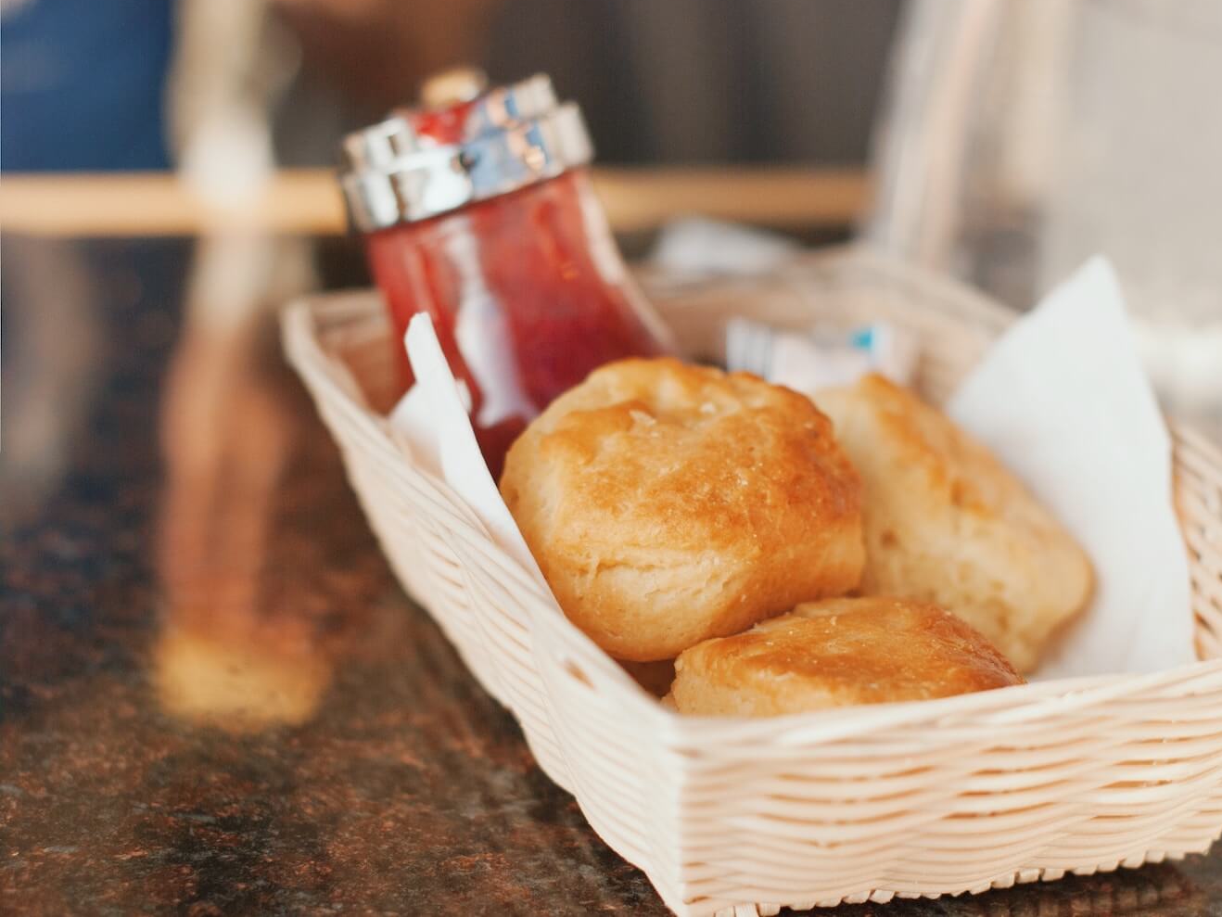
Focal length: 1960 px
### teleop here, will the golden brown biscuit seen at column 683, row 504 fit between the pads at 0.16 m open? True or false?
True

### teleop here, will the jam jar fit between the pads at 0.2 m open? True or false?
True

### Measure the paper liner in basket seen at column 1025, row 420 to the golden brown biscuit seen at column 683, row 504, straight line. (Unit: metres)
0.126

